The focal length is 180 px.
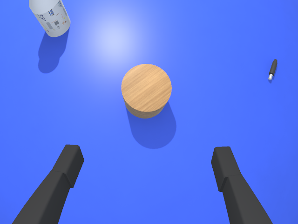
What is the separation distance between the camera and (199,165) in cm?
21.8

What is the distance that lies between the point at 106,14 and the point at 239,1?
250 mm

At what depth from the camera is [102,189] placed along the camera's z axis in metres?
0.21

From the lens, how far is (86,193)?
0.20m

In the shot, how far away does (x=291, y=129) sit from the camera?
0.775 ft

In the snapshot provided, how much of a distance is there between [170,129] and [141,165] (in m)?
0.06

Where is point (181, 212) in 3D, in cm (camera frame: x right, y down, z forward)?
(3.9, 12.7, 20.6)

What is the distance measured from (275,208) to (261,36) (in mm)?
291

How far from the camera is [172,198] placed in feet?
0.69

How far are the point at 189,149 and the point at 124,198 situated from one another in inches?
3.97

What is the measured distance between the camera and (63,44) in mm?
239

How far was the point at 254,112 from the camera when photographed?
0.24 m

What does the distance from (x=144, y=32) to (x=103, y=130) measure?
5.76 inches

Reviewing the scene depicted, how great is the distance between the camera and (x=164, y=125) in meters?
0.23

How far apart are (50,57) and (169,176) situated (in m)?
0.23

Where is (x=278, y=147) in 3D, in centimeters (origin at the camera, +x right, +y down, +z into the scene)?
(19.8, 5.5, 22.9)

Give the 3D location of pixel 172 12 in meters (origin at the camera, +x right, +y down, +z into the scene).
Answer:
(0.035, -0.156, 0.260)

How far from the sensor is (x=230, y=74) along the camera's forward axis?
24.6 centimetres
